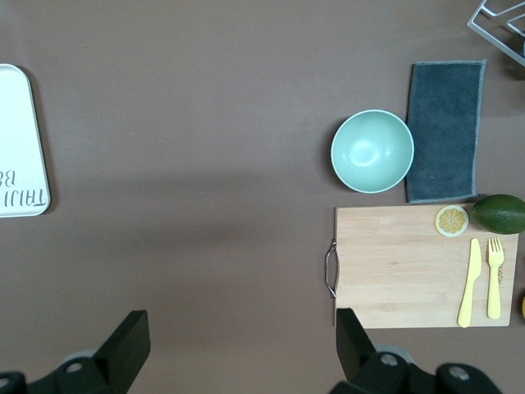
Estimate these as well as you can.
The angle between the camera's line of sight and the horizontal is 80 deg.
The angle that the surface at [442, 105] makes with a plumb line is 89 deg.
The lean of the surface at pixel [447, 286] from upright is 90 deg.
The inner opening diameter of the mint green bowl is 0.123 m.
